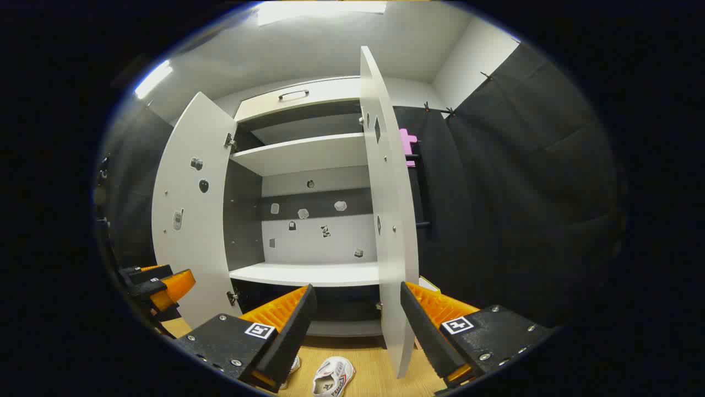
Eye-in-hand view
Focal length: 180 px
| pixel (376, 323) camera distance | 41 cm. |
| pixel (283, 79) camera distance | 144 cm. |
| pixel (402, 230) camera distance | 16 cm. |
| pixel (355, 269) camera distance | 53 cm. |
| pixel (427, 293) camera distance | 11 cm. |
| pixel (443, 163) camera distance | 91 cm. |
